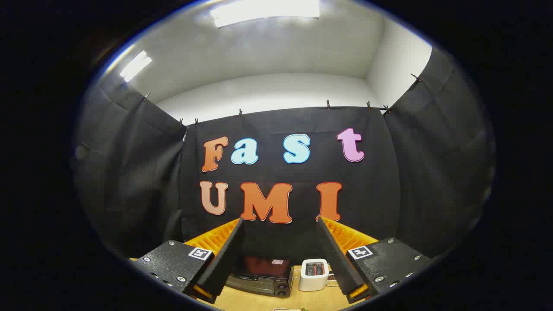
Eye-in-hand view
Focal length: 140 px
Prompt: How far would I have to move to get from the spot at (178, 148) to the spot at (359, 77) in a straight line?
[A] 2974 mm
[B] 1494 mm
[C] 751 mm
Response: A

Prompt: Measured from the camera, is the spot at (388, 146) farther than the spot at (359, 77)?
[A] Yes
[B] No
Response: B

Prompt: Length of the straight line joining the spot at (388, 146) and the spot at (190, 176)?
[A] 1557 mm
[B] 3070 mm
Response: A

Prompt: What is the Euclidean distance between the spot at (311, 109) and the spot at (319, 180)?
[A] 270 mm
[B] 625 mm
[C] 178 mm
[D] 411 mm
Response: B

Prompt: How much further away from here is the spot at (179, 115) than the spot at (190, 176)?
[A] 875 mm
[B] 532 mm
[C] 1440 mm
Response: A

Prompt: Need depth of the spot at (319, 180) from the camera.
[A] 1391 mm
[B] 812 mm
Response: B

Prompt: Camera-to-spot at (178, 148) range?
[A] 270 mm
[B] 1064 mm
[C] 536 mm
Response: B

